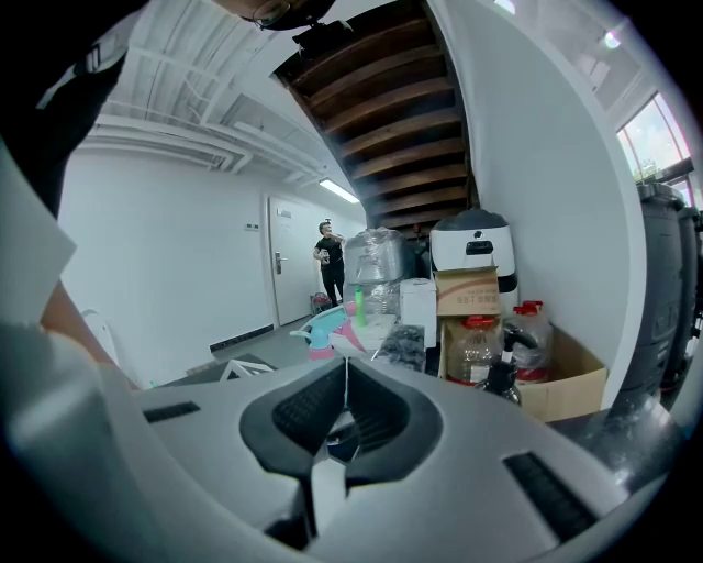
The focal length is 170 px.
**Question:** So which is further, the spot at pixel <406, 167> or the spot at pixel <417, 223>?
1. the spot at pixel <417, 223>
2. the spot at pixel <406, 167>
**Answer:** 1

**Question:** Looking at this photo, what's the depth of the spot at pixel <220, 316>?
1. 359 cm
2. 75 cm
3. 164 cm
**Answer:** 3

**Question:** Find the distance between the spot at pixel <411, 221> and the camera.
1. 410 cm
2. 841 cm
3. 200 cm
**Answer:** 3

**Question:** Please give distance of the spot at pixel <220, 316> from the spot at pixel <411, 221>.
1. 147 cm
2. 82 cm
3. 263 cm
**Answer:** 3

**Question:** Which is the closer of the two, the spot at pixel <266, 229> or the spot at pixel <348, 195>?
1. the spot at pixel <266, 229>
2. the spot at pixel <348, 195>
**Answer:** 1

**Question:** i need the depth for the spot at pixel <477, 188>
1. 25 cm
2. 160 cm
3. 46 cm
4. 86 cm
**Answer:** 2

